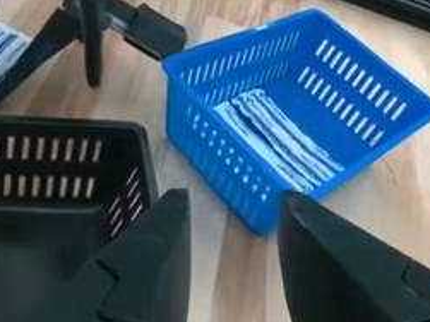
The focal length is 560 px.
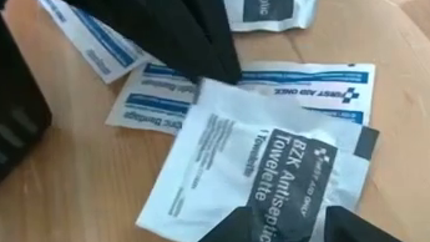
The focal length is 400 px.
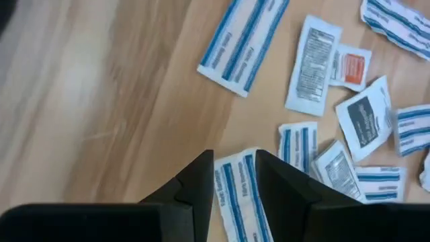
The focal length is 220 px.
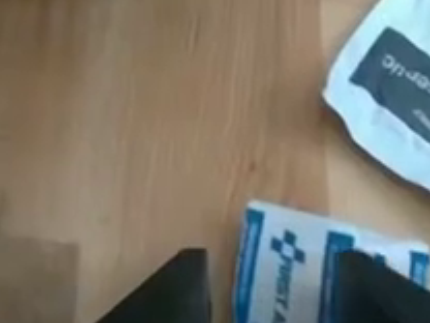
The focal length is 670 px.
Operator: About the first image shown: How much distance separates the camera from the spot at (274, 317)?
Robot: Approximately 29.2 cm
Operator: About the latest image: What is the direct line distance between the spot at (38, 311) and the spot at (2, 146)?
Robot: Approximately 2.8 cm
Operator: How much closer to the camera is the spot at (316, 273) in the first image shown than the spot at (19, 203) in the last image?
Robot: 2.3 cm
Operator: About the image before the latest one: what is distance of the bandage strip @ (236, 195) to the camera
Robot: Approximately 14.0 cm
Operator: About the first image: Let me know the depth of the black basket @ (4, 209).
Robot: Approximately 27.9 cm
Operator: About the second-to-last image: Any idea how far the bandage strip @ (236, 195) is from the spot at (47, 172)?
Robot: Approximately 10.4 cm
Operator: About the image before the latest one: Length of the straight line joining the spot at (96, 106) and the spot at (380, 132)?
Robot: Approximately 20.7 cm
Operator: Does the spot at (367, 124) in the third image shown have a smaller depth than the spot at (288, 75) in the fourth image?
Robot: No
